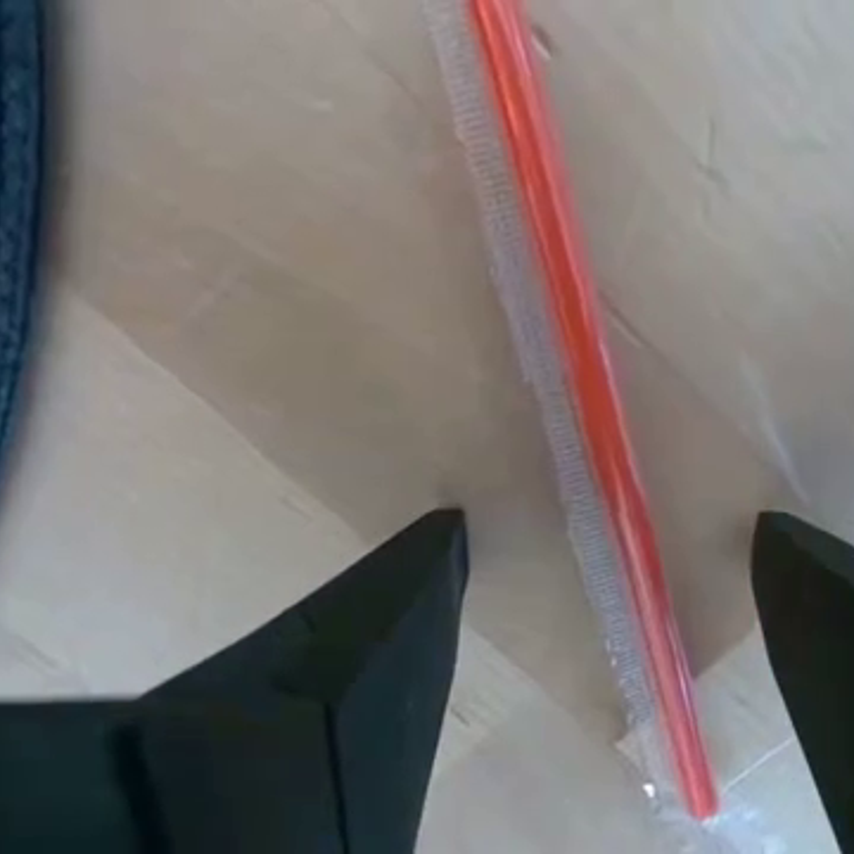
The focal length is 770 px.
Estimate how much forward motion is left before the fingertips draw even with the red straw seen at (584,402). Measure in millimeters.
8mm
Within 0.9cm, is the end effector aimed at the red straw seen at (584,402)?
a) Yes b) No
b) No
